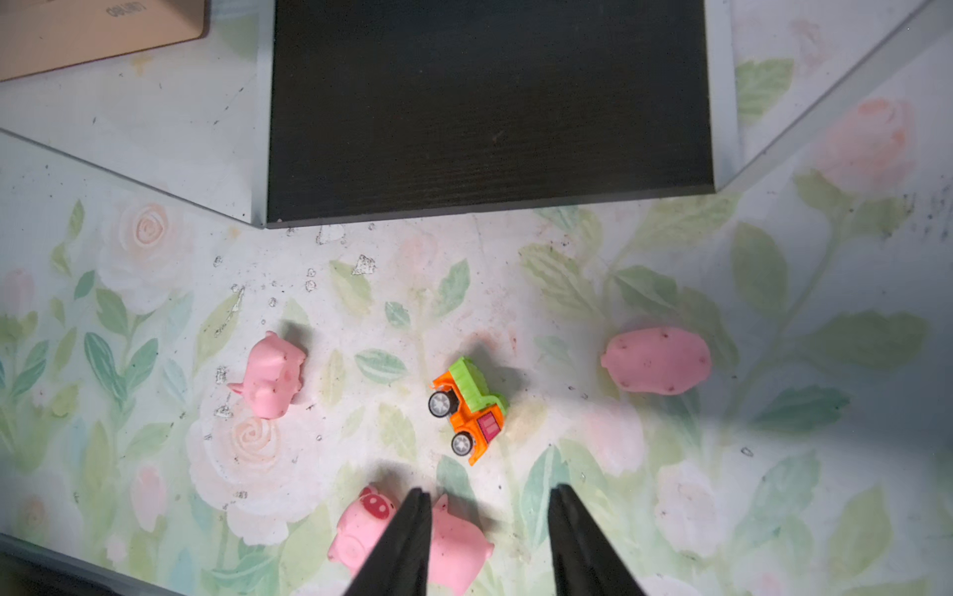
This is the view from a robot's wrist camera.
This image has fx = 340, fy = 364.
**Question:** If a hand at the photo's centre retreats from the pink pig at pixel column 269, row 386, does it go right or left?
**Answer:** right

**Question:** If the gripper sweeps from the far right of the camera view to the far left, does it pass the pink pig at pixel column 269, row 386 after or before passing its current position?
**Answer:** after

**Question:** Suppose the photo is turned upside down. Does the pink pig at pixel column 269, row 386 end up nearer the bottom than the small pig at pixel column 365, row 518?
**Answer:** yes

